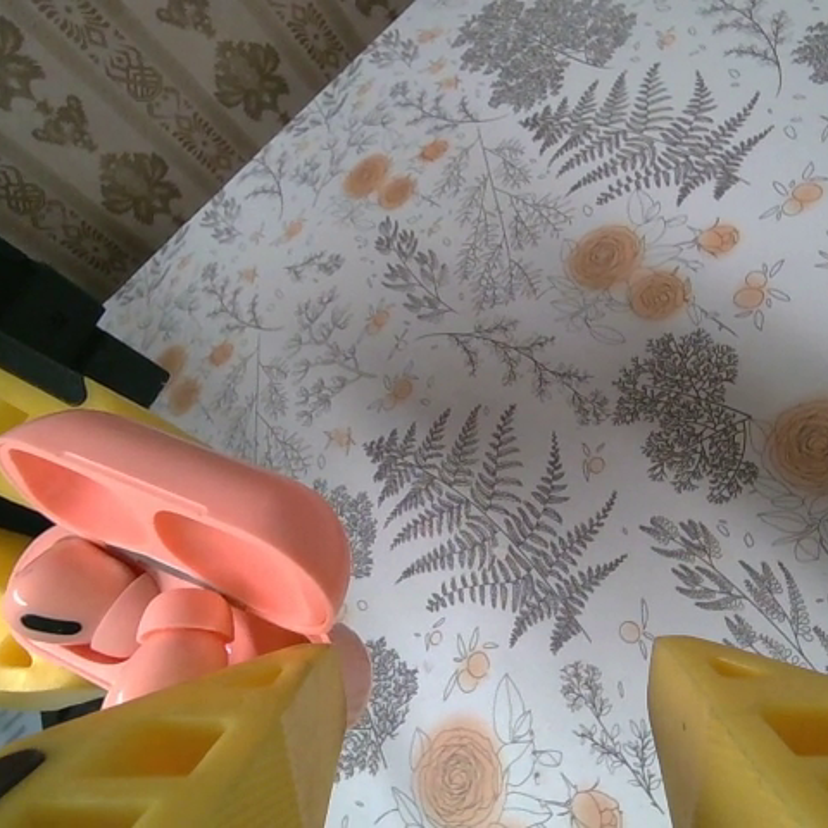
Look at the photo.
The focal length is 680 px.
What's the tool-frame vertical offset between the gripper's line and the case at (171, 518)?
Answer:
Offset is 1.3 centimeters up.
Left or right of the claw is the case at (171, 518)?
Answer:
Hmm, left.
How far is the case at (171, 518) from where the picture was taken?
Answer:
10.4 centimeters.
